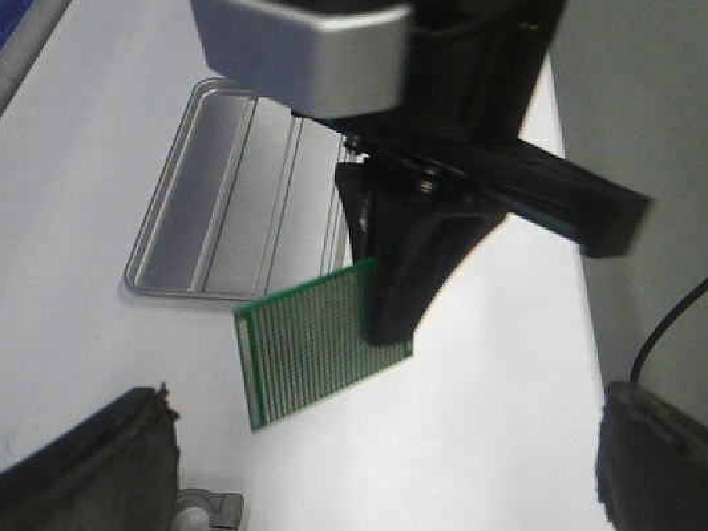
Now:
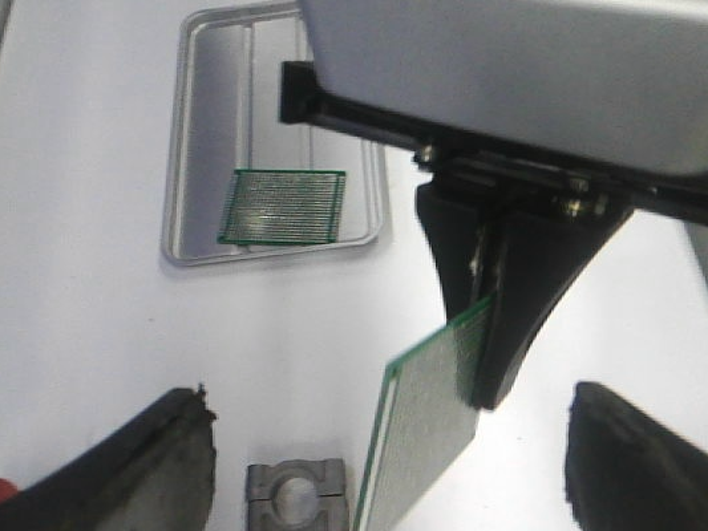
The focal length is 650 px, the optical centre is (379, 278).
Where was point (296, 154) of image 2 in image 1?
[268, 214]
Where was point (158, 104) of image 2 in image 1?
[156, 149]
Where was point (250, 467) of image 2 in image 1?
hidden
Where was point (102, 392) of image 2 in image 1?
[35, 394]
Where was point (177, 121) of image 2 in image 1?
[168, 166]
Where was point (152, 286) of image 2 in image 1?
[107, 306]
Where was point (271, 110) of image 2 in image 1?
[255, 172]
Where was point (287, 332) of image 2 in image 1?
[221, 370]
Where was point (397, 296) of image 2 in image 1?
hidden
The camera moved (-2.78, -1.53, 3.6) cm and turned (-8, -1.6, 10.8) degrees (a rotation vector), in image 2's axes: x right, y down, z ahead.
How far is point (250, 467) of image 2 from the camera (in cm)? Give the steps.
Match in image 1: hidden, so can't triangulate
Estimated depth ~ 34.9 cm
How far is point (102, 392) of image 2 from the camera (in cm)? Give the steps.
Match in image 1: (35, 394)
Lens distortion: small
Corrected for the turn = (35, 394) rotated by (8, 1.6, -10.8) degrees = (83, 360)
Disparity in y = 360 - 392 = -32 px
Pixels from centre = 360 - 278 = 82 px
Depth = (focal length * move down - pixels from centre * move ahead) / disparity = (650 * (-1.53) - 82 * 3.6) / (-32) = (-994.5 - 295.2) / (-32) = -1289.7 / (-32) = 40.3 cm
